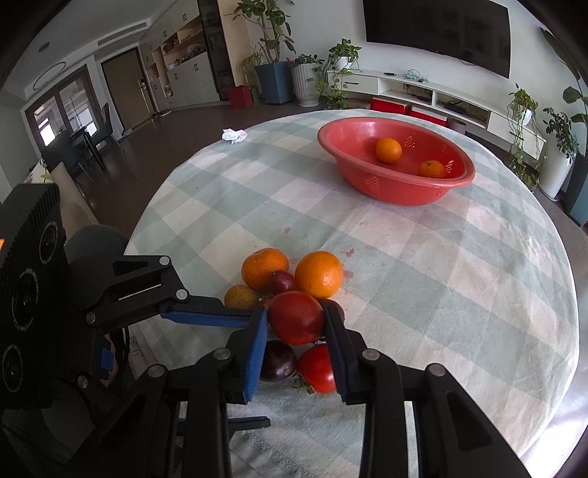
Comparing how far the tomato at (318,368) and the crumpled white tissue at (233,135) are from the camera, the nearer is the tomato.
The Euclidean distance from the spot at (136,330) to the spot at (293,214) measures 20.2 cm.
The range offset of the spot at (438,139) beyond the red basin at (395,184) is 5.4 cm.
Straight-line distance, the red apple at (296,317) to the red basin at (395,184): 15.4 cm.
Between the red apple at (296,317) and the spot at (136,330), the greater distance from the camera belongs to the spot at (136,330).
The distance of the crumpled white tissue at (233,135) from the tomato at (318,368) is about 41.2 cm.
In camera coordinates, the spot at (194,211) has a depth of 26.9 cm.
